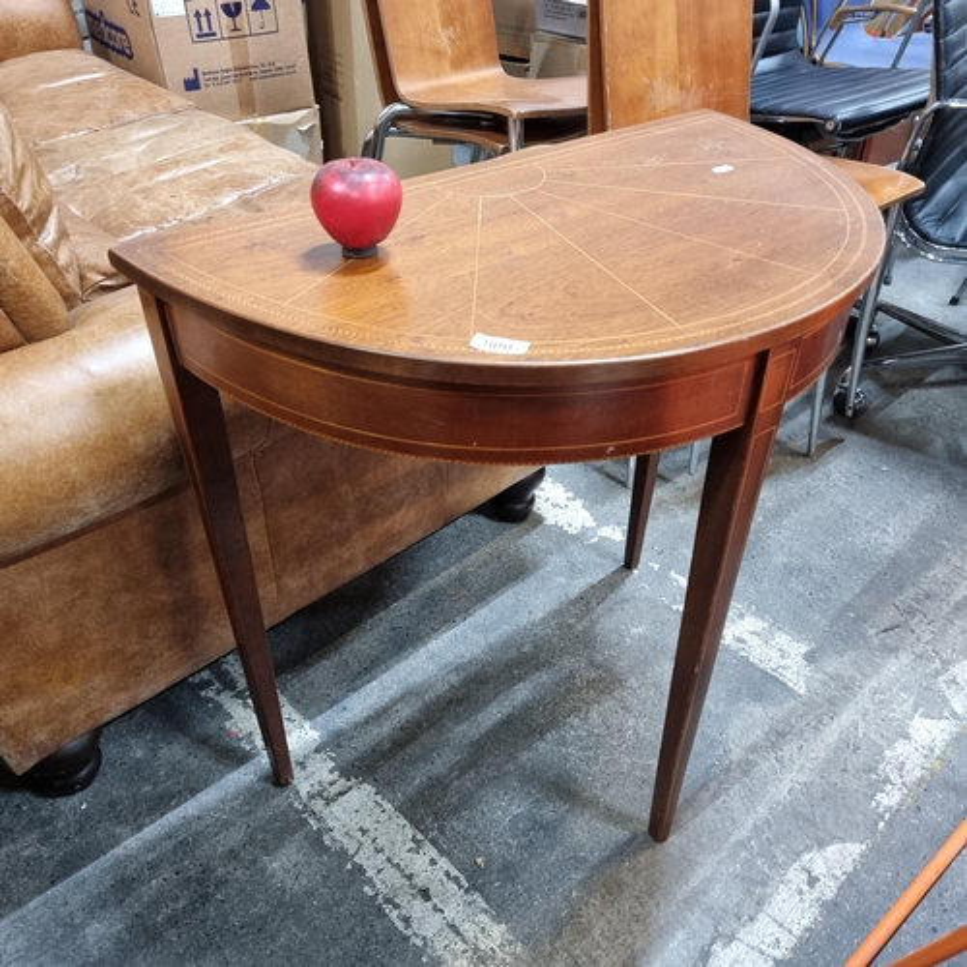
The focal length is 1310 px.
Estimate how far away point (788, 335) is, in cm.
116.5
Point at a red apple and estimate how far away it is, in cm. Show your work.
Position in the image: (356, 204)
Endpoints: (345, 159), (370, 254)
Apparent size = sqrt((370 - 345)^2 + (254 - 159)^2) = 98 px
Real size ≈ 9.2 cm
Depth = focal length * real size / apparent size = 1310 * 9.2 / 98 = 123.0 cm
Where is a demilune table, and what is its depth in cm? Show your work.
Position in the image: (530, 339)
Endpoints: (171, 391), (867, 281)
Apparent size = sqrt((867 - 171)^2 + (391 - 281)^2) = 705 px
Real size ≈ 66.3 cm
Depth = focal length * real size / apparent size = 1310 * 66.3 / 705 = 123.2 cm
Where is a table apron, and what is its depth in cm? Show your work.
Position in the image: (492, 410)
Endpoints: (184, 364), (805, 387)
Apparent size = sqrt((805 - 184)^2 + (387 - 364)^2) = 621 px
Real size ≈ 55.6 cm
Depth = focal length * real size / apparent size = 1310 * 55.6 / 621 = 117.3 cm
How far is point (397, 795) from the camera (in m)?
1.638
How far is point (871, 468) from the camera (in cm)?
226.4
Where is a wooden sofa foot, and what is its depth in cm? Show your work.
Position in the image: (66, 768)
Endpoints: (31, 791), (99, 745)
Apparent size = sqrt((99 - 31)^2 + (791 - 745)^2) = 82 px
Real size ≈ 10.1 cm
Depth = focal length * real size / apparent size = 1310 * 10.1 / 82 = 161.4 cm
